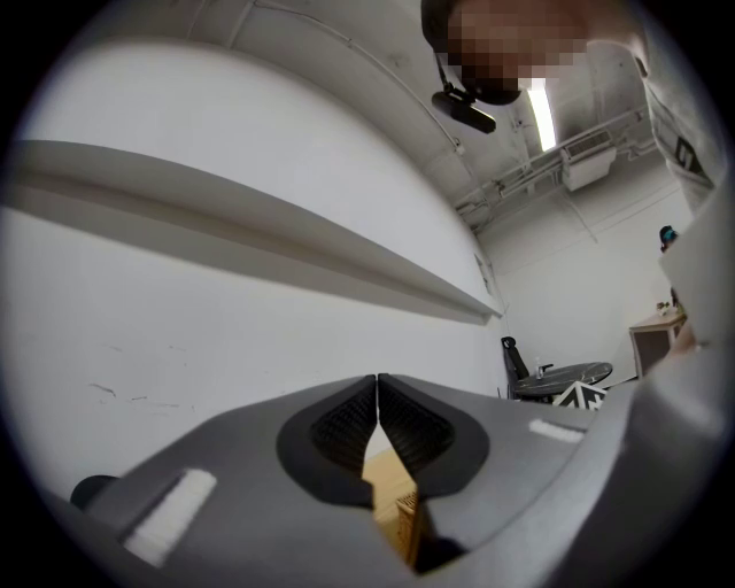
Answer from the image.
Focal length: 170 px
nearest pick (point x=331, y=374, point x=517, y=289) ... point x=331, y=374
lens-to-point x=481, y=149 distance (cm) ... 161.2
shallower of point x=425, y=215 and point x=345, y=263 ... point x=345, y=263
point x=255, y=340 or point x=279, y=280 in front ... point x=255, y=340
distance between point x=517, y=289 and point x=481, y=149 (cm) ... 211.4
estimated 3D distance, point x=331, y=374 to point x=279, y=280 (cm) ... 32.9
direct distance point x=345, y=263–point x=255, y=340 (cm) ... 43.4
